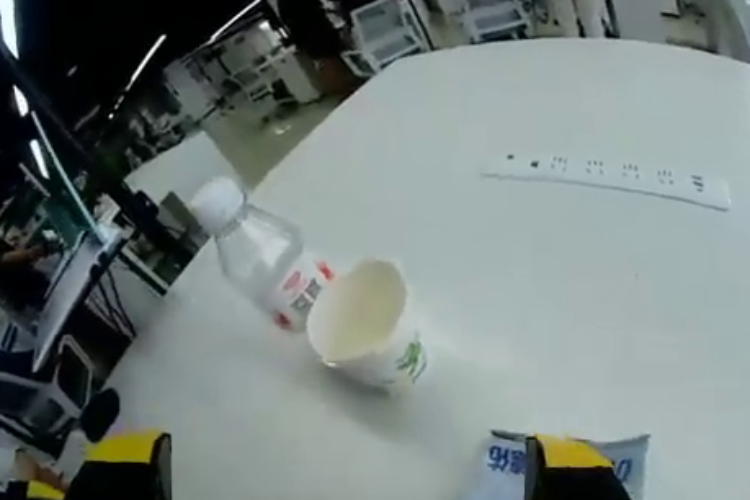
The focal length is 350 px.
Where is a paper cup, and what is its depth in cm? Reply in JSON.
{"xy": [363, 332], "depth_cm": 20.2}
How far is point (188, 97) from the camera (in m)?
4.190
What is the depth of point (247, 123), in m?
4.473
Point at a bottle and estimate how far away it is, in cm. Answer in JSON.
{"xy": [265, 258], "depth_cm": 20.8}
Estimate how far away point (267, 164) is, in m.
3.099
